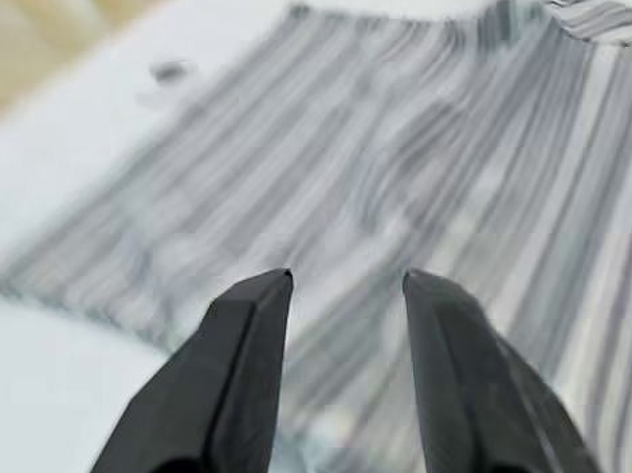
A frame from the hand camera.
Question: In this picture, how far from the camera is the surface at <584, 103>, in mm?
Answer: about 230 millimetres

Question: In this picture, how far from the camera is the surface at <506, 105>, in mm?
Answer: about 246 millimetres

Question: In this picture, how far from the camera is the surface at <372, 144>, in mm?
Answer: about 258 millimetres

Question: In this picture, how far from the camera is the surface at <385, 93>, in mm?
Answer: about 285 millimetres

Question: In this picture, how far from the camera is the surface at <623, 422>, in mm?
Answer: about 140 millimetres

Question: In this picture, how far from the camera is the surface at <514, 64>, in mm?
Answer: about 264 millimetres

